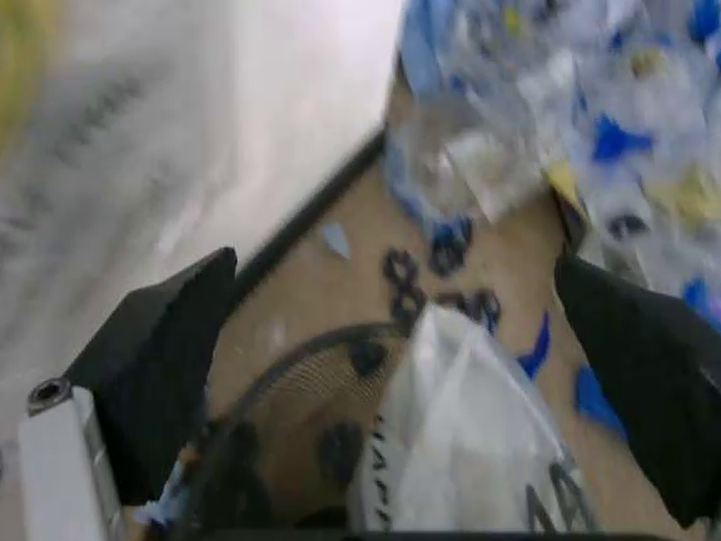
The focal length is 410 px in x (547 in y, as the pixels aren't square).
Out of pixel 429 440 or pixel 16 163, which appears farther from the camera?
pixel 429 440

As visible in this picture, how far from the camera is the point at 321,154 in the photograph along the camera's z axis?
0.526m

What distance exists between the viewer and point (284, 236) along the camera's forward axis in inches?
21.13

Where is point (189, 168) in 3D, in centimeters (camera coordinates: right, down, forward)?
(-13.5, -6.1, 32.1)

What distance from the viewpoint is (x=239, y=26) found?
1.030 ft

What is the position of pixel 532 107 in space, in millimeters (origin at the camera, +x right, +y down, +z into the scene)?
(256, -182, 600)

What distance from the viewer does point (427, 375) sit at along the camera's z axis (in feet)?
0.853

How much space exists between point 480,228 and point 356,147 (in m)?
0.242

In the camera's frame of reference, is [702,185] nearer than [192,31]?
No

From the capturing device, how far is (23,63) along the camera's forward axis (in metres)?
0.184

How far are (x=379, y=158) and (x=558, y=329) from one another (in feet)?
1.182

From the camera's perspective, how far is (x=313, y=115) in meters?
0.470

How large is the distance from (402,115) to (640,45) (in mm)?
414

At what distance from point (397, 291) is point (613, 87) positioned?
1.544 feet

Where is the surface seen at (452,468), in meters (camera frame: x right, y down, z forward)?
(0.055, 0.088, 0.243)

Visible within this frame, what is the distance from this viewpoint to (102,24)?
0.709ft

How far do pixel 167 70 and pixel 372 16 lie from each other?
30.1 centimetres

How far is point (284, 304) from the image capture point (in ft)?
1.809

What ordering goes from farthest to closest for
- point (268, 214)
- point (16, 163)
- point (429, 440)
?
point (268, 214)
point (429, 440)
point (16, 163)

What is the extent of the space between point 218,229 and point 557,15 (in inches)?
24.72

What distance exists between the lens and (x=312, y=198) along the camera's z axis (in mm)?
558

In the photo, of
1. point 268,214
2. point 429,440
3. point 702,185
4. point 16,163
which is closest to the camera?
point 16,163
